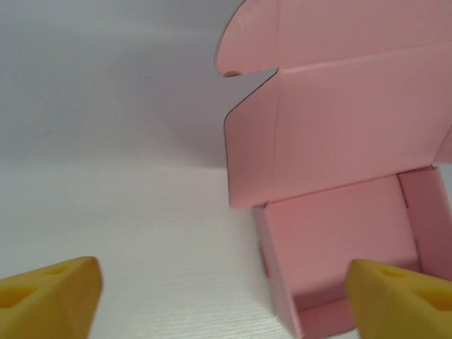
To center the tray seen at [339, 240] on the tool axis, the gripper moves 95 mm right and 86 mm down.
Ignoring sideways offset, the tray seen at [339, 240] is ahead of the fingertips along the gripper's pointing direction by 117 mm.
